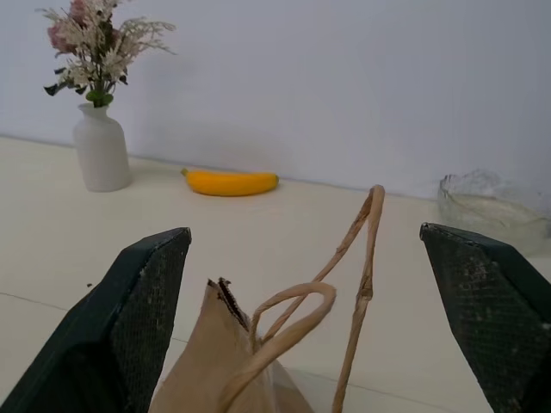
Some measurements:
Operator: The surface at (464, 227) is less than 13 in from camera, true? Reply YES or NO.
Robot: NO
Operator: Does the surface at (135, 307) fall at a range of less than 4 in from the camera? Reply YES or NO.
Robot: YES
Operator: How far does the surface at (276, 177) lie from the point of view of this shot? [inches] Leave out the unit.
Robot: 24.9
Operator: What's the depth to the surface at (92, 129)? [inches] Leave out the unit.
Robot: 21.4
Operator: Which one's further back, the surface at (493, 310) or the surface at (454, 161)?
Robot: surface at (454, 161)
